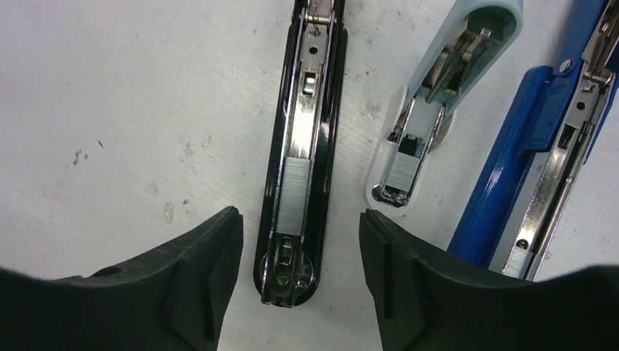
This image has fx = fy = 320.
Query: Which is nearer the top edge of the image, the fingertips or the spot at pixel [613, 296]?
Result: The fingertips are nearer the top of the image than the spot at pixel [613, 296].
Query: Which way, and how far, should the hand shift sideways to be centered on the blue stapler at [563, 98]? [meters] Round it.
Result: 0.12 m to the right, more or less.
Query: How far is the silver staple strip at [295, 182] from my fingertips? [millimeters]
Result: 15 mm, roughly.
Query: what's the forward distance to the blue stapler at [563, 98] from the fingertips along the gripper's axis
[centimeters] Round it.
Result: 4 cm forward.
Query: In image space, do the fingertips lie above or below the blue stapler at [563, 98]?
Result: The fingertips appear below the blue stapler at [563, 98] in the shot.
